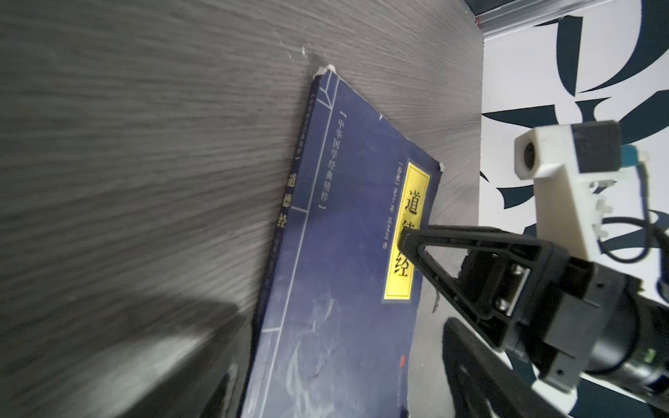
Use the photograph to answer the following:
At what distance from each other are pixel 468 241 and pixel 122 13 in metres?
0.190

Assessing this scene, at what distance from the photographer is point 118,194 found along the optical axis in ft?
0.227

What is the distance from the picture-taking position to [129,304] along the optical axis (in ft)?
0.239

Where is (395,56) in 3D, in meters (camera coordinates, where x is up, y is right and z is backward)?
(0.108, 0.044, -0.186)

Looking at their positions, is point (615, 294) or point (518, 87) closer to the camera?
point (615, 294)

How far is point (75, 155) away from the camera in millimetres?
62

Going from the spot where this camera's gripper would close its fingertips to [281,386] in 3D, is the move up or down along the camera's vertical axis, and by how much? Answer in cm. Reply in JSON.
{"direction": "down", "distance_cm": 2.8}

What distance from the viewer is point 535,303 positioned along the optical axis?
126 millimetres

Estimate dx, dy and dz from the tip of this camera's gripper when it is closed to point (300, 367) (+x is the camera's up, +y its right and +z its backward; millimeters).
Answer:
(-26, -19, -21)

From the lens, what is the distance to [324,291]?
0.125m

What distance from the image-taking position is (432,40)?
0.801 feet

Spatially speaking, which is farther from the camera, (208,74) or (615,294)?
(615,294)

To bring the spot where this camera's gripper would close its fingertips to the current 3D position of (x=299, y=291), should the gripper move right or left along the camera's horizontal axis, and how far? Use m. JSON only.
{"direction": "left", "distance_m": 0.019}

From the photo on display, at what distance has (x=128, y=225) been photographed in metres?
0.071

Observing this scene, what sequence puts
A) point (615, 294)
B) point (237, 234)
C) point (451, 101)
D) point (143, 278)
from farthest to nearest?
1. point (451, 101)
2. point (615, 294)
3. point (237, 234)
4. point (143, 278)

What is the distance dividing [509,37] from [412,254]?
0.471m

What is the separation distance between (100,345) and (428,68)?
29.0cm

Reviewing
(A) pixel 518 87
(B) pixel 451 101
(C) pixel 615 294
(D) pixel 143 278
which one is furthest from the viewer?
(A) pixel 518 87

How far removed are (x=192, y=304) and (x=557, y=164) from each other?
20.6 centimetres

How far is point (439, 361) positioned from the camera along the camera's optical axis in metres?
0.336

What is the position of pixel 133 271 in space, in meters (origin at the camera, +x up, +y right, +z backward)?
(-0.021, -0.065, -0.073)

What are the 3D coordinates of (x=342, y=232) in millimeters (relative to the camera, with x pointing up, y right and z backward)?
(-17, 1, -133)

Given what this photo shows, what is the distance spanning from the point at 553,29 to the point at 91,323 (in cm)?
60.7

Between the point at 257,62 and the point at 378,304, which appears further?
the point at 378,304

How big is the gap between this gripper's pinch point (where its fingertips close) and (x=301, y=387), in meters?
0.046

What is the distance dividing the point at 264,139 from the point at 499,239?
0.142m

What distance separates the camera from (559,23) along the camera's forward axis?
0.379 m
